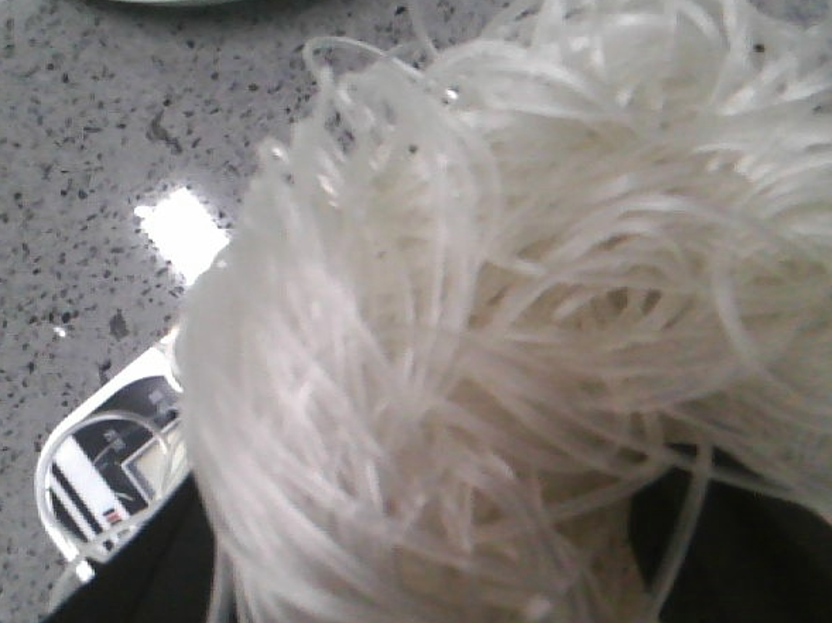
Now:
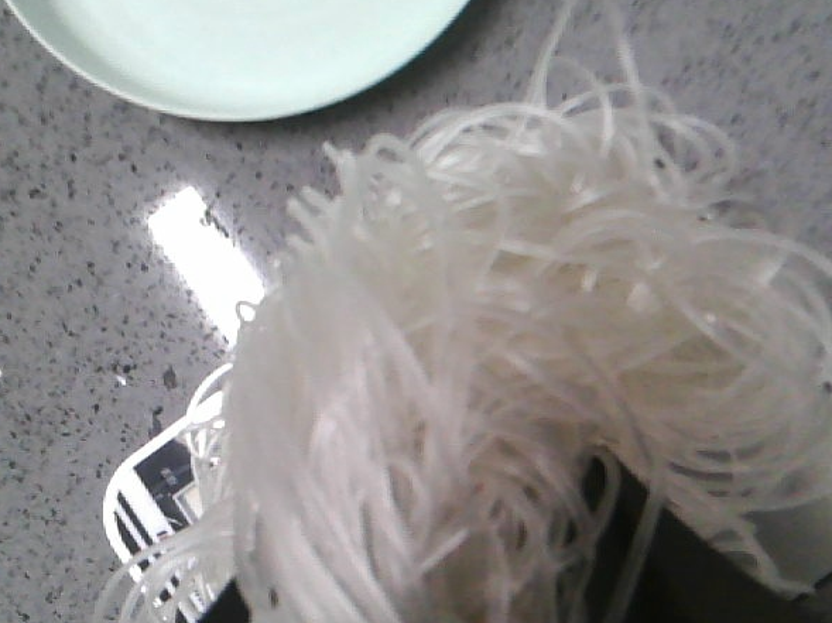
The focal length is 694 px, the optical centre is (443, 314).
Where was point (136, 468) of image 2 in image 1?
[74, 431]
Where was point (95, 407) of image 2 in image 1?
[29, 366]
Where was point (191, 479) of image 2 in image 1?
[142, 442]
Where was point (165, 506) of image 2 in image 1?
[112, 477]
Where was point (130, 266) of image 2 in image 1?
[65, 194]
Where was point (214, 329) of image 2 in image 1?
[168, 264]
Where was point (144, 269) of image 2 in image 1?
[82, 196]
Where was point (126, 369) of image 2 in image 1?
[65, 317]
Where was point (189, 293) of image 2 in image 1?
[138, 221]
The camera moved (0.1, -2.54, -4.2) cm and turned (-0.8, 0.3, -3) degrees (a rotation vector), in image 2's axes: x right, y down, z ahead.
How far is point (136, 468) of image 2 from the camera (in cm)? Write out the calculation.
Match in image 1: (74, 431)
Lens distortion: small
Corrected for the turn = (74, 431) rotated by (0.8, -0.3, 3) degrees = (65, 402)
Parallax in x = 65 - 136 = -71 px
Pixels from centre = 65 - 443 = -378 px
Depth = (focal length * move right - pixels from centre * move ahead) / parallax = (694 * 0.1 - (-378) * (-4.2)) / (-71) = (69.4 - 1587.6) / (-71) = -1518.2 / (-71) = 21.4 cm
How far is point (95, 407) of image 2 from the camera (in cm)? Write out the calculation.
Match in image 1: (29, 366)
Lens distortion: small
Corrected for the turn = (29, 366) rotated by (0.8, -0.3, 3) degrees = (22, 335)
Parallax in x = 22 - 95 = -73 px
Pixels from centre = 22 - 443 = -421 px
Depth = (focal length * move right - pixels from centre * move ahead) / parallax = (694 * 0.1 - (-421) * (-4.2)) / (-73) = (69.4 - 1768.2) / (-73) = -1698.8 / (-73) = 23.3 cm
